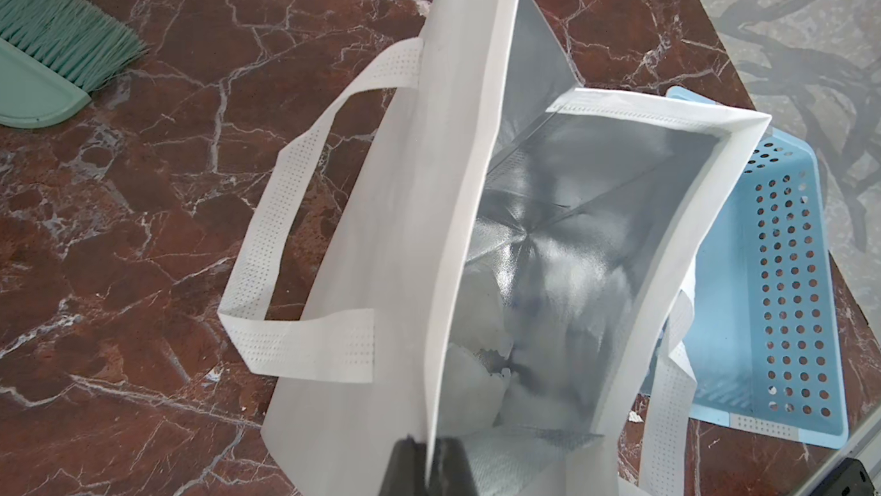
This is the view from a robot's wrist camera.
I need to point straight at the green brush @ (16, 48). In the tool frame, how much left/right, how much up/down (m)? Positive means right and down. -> -0.322, -0.047
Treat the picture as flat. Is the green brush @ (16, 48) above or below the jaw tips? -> above
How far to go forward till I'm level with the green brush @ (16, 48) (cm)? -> 29.2
